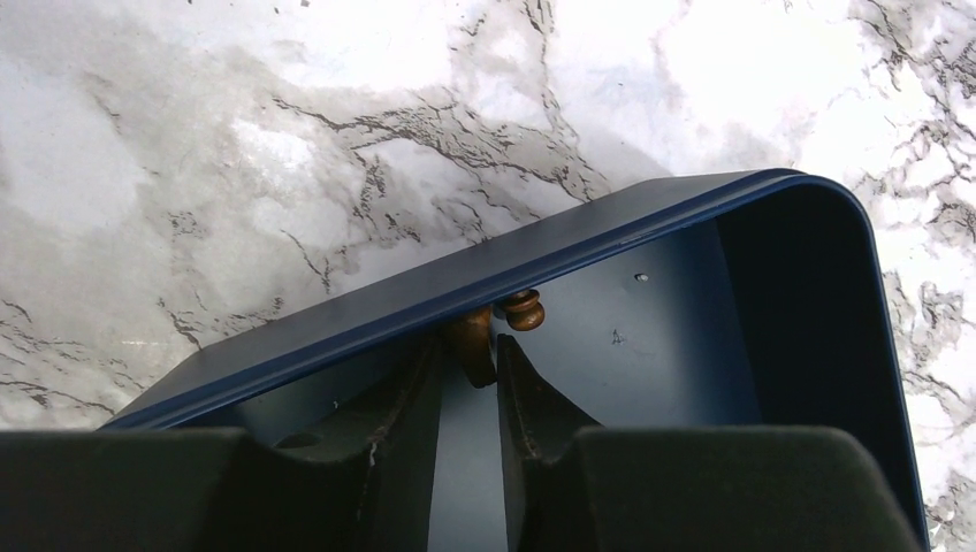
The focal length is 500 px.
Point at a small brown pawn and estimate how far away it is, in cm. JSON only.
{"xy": [523, 309], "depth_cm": 14.2}
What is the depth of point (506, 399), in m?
0.096
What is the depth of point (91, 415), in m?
0.136
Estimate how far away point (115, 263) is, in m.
0.133
